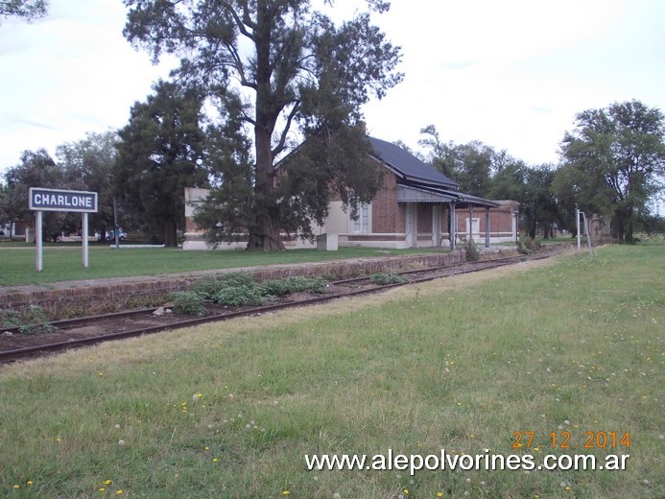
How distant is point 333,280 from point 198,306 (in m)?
7.21

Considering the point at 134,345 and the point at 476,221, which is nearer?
the point at 134,345

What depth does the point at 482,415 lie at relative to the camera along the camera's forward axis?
439 cm

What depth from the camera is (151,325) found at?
9609 millimetres

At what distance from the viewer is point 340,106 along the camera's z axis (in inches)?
1006

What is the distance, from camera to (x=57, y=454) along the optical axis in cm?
359

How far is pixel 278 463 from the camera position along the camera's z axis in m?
3.52

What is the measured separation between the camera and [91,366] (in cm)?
613

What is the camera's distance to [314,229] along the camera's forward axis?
37.4 meters

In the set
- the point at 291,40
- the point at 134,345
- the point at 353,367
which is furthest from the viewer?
the point at 291,40

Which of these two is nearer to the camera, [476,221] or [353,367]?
[353,367]

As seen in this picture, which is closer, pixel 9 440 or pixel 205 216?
pixel 9 440

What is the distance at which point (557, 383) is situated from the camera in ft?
17.4

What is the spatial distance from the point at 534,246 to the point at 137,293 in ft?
102

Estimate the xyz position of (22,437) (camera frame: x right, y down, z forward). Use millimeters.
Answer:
(-2214, 1340, 3889)

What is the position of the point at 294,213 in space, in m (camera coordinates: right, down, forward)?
(-2.00, -1.87, 28.33)

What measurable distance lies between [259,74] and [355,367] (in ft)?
78.0

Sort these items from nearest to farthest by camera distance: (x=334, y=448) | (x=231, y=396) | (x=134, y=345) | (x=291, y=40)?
(x=334, y=448) → (x=231, y=396) → (x=134, y=345) → (x=291, y=40)

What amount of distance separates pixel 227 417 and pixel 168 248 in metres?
36.1

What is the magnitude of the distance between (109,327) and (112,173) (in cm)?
3779

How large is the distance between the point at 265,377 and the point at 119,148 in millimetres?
40230

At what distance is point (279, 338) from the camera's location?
764 cm

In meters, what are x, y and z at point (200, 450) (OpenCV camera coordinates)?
(-0.92, 1.40, 3.79)
